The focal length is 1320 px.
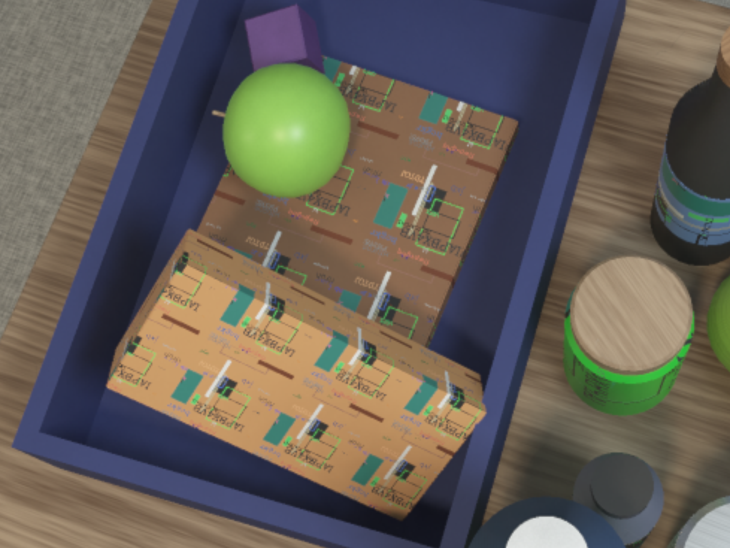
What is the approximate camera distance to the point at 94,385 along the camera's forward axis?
810 millimetres

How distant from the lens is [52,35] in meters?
2.01

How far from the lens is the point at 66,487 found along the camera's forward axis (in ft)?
2.67

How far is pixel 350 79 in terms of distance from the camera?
2.793 ft

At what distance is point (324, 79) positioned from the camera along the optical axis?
786 mm

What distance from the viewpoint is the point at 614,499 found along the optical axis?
2.083ft

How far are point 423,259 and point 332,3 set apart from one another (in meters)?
0.20

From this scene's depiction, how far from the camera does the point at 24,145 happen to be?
1.96 meters

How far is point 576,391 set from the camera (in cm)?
77.6

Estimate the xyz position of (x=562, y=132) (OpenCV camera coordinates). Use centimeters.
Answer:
(11.3, -8.2, 76.1)

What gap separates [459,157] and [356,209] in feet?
0.24

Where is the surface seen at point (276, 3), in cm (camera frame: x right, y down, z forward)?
(-5.9, -18.1, 89.3)
